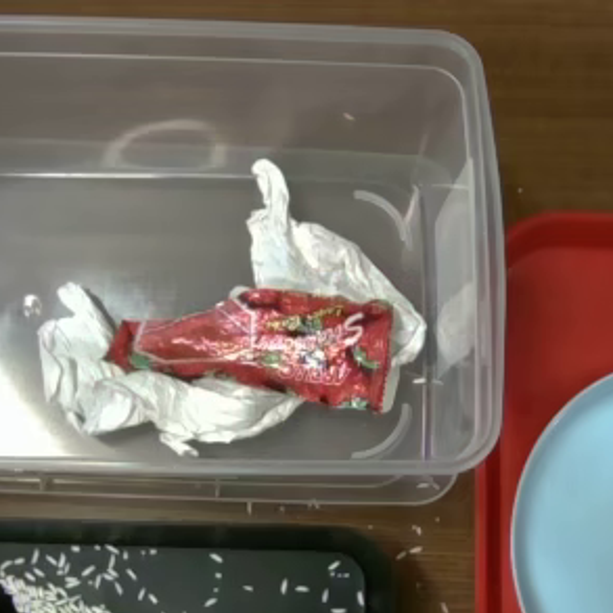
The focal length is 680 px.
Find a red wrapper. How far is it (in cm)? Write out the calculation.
Pixel: (300, 344)
Opposite edges: (119, 326), (389, 358)
Size in the image = √((389 − 119)² + (358 − 326)²) = 272 px
Physical size ≈ 13.7 cm
Distance = focal length × physical size ÷ size in the image = 680 × 13.7 ÷ 272 = 34.2 cm
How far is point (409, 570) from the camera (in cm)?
32.5
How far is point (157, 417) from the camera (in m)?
0.318
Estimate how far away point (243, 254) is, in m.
0.367
